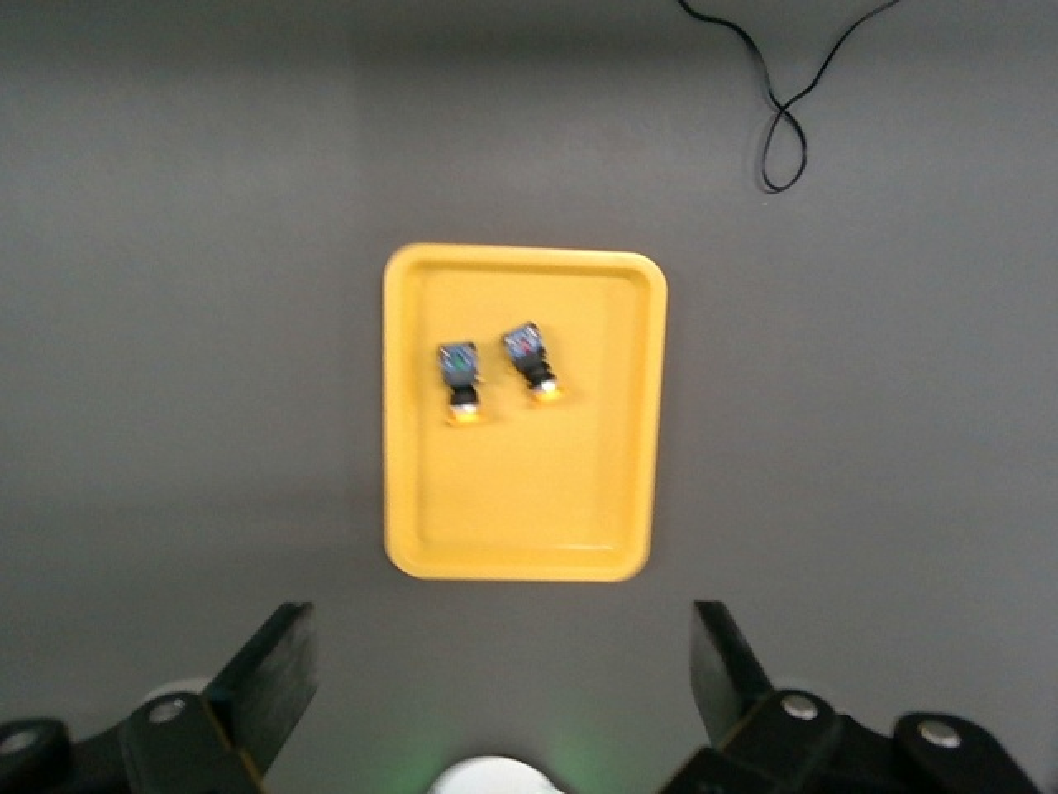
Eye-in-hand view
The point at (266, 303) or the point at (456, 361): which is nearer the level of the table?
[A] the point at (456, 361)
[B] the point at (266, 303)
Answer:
B
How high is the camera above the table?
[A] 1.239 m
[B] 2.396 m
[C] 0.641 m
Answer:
C
